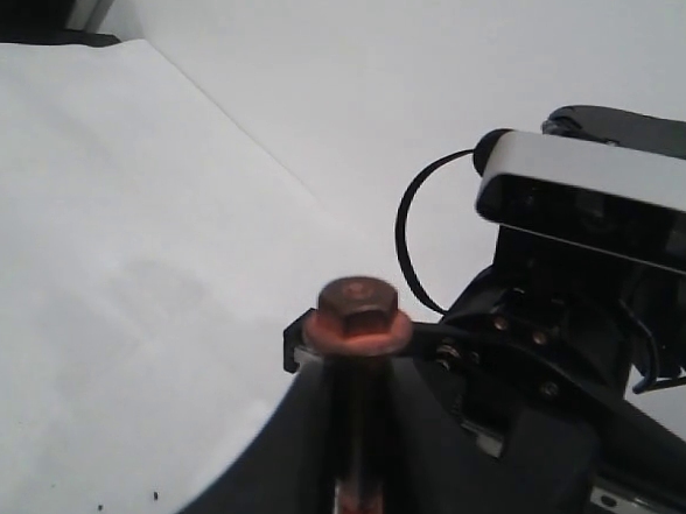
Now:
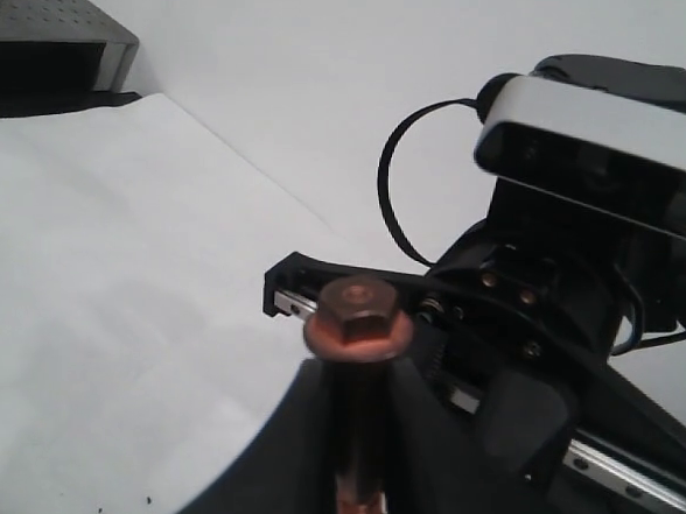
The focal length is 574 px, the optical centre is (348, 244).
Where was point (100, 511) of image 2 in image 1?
[101, 508]
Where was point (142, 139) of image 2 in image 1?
[125, 86]
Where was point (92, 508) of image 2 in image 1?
[91, 505]
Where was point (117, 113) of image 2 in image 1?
[96, 54]
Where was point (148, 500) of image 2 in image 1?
[155, 496]
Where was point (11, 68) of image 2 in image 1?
out of view
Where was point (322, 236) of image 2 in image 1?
[314, 212]
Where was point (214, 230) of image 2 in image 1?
[206, 193]
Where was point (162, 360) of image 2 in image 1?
[160, 332]
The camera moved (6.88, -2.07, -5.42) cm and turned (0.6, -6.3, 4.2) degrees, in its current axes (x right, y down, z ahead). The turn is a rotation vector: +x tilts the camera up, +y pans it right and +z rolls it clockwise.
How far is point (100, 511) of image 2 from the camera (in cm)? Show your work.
In image 1: (101, 508)
Lens distortion: small
Without the rotation = (101, 508) rotated by (-0.6, 6.3, -4.2) degrees = (191, 520)
Disparity in x = 191 − 100 = 91 px
Pixels from centre = 191 − 348 = -157 px
Depth = (focal length × move right − pixels from centre × move ahead) / disparity = (574 × 6.88 − (-157) × (-5.42)) / 91 = (3949.12 − 850.94) / 91 = 3098.18 / 91 = 34.0 cm
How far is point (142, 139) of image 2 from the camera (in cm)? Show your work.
In image 1: (125, 86)
Lens distortion: small
Without the rotation = (125, 86) rotated by (-0.6, 6.3, -4.2) degrees = (185, 112)
Disparity in x = 185 − 142 = 43 px
Pixels from centre = 185 − 348 = -163 px
Depth = (focal length × move right − pixels from centre × move ahead) / disparity = (574 × 6.88 − (-163) × (-5.42)) / 43 = (3949.12 − 883.46) / 43 = 3065.66 / 43 = 71.3 cm
